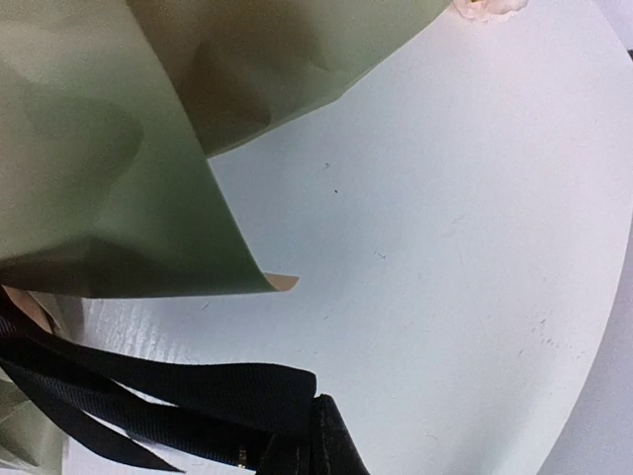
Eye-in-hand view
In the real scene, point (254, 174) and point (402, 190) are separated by 7.6 centimeters, point to point.
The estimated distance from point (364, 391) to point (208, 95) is 16.9 centimeters.
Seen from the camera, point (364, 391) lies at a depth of 17.6 centimeters.
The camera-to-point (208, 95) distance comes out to 13.0 centimeters.
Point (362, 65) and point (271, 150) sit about 6.5 centimeters from each other.
